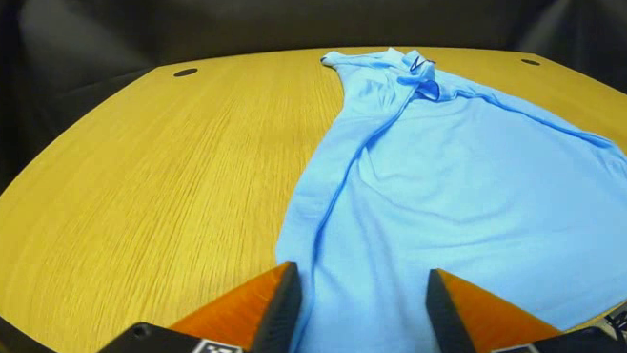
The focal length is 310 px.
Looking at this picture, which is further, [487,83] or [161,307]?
[487,83]

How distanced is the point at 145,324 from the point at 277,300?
5.6 centimetres

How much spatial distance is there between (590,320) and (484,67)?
0.551m

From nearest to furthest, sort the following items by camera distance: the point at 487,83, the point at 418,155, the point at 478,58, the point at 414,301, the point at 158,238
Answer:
the point at 414,301, the point at 158,238, the point at 418,155, the point at 487,83, the point at 478,58

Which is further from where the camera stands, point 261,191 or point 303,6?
point 303,6

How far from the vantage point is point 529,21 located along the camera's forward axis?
0.576 m

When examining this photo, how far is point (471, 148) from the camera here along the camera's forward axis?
0.249 metres

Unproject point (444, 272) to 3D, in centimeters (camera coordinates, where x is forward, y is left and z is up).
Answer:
(13.2, -6.1, -5.4)

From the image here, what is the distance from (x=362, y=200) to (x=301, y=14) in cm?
57.7

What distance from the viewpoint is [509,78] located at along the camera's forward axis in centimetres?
43.2

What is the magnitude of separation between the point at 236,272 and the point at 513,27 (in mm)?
878

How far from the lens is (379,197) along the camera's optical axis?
0.671 ft

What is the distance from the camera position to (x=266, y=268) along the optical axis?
0.165m

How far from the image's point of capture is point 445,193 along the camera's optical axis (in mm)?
203

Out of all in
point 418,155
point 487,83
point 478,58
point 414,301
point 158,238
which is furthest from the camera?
point 478,58

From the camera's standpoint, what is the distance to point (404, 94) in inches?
13.35

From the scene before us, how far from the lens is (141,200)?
22.1 centimetres

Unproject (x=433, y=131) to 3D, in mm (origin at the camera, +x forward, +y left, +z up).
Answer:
(280, -117, 50)

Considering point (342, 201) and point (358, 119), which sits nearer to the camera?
point (342, 201)

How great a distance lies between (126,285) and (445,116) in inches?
13.30

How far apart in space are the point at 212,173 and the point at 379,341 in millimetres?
193

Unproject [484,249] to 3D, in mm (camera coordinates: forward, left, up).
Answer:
(157, -100, -52)

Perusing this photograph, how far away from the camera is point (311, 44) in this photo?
0.637 metres
